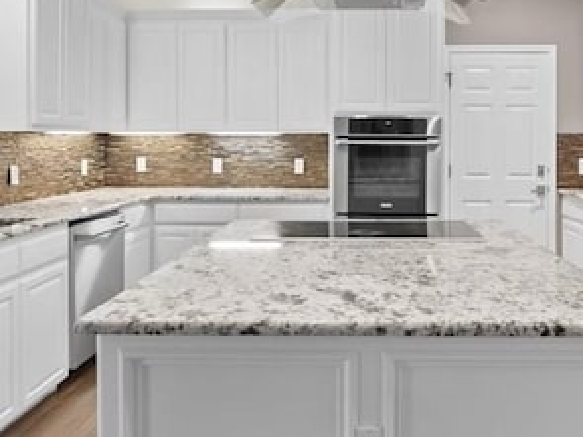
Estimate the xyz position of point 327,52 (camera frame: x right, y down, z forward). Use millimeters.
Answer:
(267, -1225, 4804)

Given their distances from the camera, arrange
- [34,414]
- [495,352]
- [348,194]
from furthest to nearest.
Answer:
1. [348,194]
2. [34,414]
3. [495,352]

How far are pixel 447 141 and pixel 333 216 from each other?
1.20 meters

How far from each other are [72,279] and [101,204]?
0.56m

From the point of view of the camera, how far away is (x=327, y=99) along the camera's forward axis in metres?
4.84

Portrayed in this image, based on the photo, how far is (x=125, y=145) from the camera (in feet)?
18.0

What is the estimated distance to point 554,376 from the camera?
1533 mm

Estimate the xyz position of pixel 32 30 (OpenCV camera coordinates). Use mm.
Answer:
(-1346, -991, 3538)

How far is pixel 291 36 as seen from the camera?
191 inches

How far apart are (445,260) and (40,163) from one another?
321 cm

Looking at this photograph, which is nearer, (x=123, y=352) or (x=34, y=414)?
(x=123, y=352)

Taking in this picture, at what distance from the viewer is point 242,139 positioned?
17.5 ft

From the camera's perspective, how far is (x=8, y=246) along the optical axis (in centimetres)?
303

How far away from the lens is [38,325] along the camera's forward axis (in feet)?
10.9

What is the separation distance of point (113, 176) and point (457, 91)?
283 cm

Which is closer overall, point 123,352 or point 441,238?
point 123,352

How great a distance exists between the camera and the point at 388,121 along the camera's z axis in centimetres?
461

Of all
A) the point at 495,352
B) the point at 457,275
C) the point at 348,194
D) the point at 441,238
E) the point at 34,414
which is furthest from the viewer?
the point at 348,194

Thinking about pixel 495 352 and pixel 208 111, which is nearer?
pixel 495 352

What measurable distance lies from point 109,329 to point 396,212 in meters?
3.33

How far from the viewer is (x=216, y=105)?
16.4 ft

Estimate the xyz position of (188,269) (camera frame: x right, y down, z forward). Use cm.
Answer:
(-30, 15, 203)

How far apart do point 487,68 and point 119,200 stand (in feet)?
9.55
